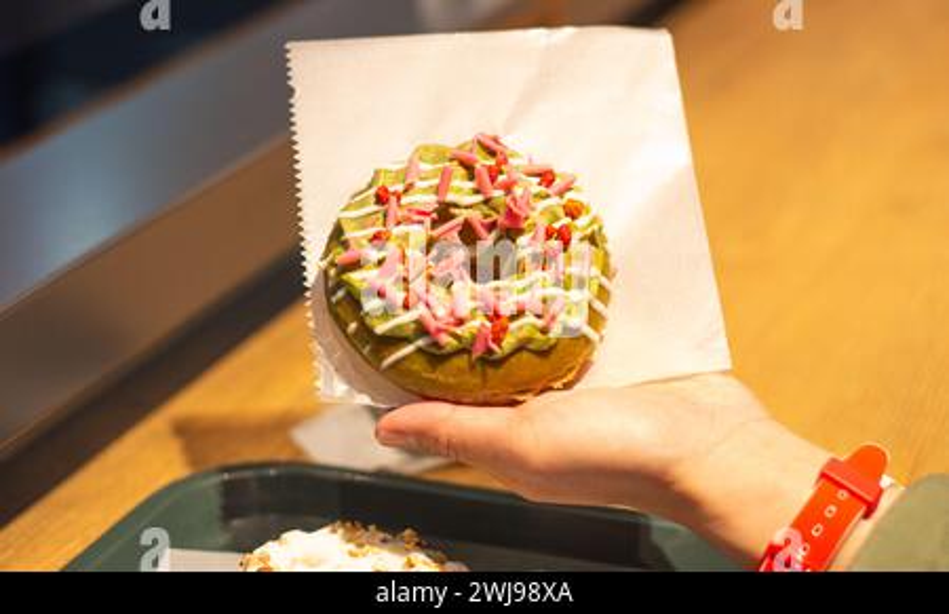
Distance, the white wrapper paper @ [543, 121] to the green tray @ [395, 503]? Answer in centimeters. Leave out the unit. 15.4
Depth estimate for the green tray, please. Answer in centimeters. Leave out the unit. 64.8
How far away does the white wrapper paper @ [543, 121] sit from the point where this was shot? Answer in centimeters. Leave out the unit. 64.4
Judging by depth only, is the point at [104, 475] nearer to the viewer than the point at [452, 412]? No.
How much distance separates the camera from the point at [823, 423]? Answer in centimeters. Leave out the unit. 69.1
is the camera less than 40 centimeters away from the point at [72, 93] No.
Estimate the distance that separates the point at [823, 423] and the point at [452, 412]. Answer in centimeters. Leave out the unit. 17.8
